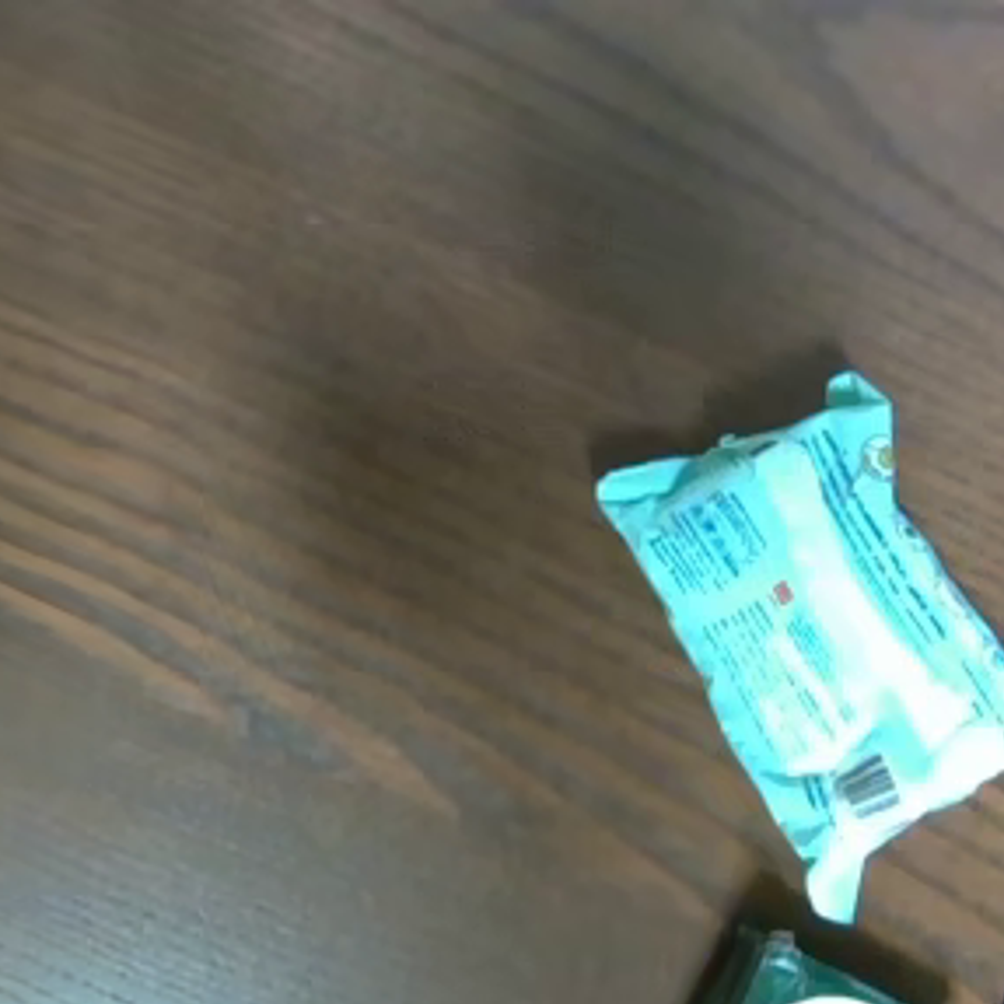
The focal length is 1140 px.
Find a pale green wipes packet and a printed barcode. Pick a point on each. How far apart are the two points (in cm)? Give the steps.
Pale green wipes packet: at (879, 711), depth: about 27.2 cm
Printed barcode: at (869, 788), depth: about 27.2 cm
Difference across the image: about 1.9 cm
Depth difference = 27.2 - 27.2 = 0.0 cm
Straight-line distance = sqrt(difference across the image^2 + depth difference^2) = sqrt(1.9^2 + 0.0^2) = 1.9 cm
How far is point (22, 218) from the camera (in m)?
0.305
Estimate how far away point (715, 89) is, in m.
0.330
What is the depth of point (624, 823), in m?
0.298
